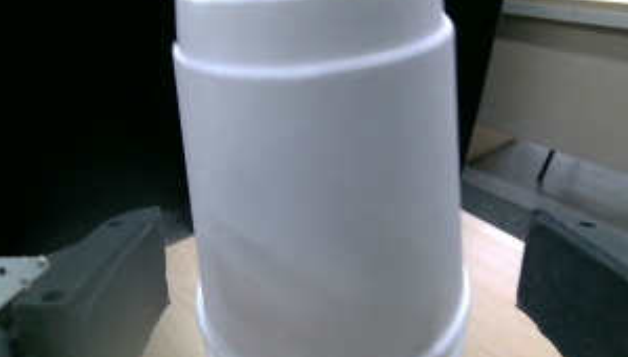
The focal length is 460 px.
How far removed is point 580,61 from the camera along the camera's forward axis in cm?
155.8

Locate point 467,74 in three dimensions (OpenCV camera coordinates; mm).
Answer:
(438, -297, 1337)

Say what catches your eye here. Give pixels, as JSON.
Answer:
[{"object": "top cup", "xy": [320, 162]}]

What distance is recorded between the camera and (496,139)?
89.62 inches

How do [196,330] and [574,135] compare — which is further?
[574,135]

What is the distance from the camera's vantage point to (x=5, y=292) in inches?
10.84

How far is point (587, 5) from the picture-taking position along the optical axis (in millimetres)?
1479

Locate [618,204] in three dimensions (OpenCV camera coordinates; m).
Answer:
(1.172, 0.103, 1.778)

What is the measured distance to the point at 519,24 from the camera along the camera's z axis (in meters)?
1.677

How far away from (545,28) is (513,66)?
174 millimetres

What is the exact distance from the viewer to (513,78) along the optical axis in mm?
1766

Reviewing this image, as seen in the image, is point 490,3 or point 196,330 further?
point 490,3

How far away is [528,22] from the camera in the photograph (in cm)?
165.1

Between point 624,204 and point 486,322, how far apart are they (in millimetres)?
1679

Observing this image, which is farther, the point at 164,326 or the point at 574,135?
the point at 574,135

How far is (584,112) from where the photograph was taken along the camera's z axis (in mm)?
1603

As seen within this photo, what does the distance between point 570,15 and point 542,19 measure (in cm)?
9.3

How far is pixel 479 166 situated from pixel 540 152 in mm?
344
